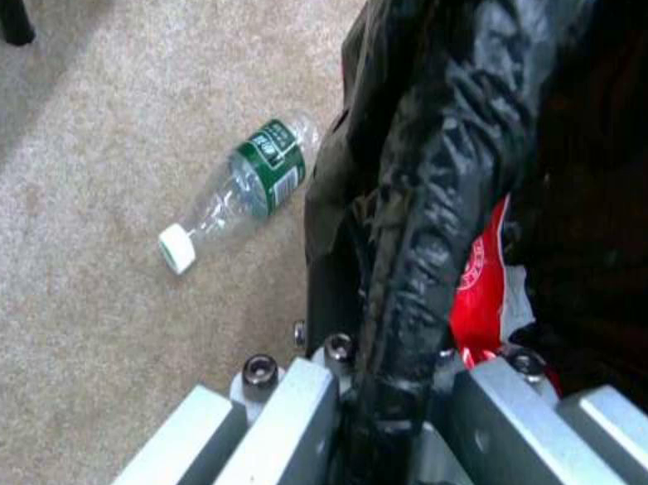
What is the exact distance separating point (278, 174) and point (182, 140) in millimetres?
121

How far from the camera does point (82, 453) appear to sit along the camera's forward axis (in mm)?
314

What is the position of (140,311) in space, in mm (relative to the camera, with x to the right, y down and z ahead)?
(-166, 47, 364)

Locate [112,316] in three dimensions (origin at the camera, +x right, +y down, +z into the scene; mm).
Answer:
(-186, 49, 355)

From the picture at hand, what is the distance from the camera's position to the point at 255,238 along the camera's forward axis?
0.425 m

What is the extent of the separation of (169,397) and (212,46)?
31.9 cm

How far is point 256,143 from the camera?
0.395m

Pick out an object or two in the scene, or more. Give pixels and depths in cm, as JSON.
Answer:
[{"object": "green-labelled bottle", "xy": [246, 185], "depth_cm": 38.6}]

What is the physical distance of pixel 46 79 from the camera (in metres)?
0.413

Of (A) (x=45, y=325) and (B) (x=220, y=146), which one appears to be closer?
(A) (x=45, y=325)

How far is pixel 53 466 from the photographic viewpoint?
30.6cm

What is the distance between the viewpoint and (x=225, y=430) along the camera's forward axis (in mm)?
80

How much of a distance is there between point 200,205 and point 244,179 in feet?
0.146

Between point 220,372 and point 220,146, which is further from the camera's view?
point 220,146

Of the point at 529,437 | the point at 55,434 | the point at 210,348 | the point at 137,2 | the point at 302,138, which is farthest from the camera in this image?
the point at 137,2

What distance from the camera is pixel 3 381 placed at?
0.314 metres

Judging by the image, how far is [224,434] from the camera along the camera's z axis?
80 mm
